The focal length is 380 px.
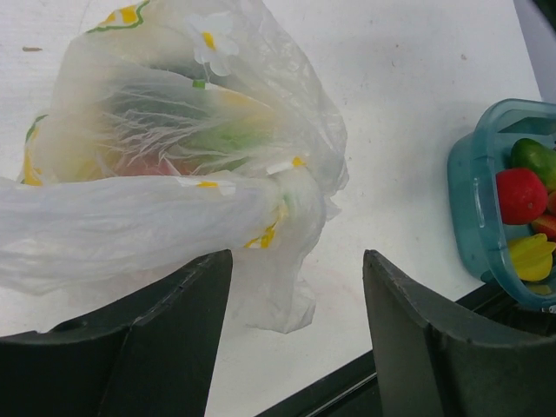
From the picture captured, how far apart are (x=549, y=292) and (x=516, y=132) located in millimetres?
237

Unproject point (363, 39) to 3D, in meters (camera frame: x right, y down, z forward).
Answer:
(0.106, -0.207, 0.455)

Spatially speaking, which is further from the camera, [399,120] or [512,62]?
[512,62]

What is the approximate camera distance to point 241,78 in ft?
0.694

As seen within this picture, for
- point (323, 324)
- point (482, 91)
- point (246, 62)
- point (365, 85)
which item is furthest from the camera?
point (482, 91)

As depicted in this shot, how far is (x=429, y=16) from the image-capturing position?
51.5 centimetres

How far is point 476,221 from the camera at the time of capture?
1.342ft

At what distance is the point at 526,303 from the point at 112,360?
46.7 centimetres

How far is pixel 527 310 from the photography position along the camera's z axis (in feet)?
1.528

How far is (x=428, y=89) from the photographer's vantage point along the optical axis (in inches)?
19.42

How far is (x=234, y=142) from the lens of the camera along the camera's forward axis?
0.212m

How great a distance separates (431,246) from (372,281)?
1.215 feet

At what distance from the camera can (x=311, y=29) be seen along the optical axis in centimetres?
42.4

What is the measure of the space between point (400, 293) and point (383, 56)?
441 mm

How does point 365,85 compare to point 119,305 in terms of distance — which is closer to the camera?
point 119,305

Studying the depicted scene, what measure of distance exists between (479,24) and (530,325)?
17.82 inches

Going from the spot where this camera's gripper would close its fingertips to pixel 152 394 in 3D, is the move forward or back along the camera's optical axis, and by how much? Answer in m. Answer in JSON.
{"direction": "back", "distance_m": 0.070}

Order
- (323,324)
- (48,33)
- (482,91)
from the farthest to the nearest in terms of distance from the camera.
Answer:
(482,91) > (323,324) > (48,33)

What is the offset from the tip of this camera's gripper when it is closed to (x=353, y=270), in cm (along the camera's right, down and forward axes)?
(7.5, 4.9, 25.4)

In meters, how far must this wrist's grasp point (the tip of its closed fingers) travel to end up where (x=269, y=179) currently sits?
0.062

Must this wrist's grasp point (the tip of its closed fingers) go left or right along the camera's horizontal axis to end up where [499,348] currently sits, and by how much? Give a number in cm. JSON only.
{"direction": "right", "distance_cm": 1.8}

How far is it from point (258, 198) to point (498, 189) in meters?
0.402

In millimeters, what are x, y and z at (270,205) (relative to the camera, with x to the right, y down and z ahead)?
(-3, -2, 192)

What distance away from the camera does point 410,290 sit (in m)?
0.096

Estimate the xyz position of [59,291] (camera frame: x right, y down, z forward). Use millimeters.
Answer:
(-163, 62, 292)

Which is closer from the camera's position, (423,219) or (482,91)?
(423,219)

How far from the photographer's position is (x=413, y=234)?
44.7 cm
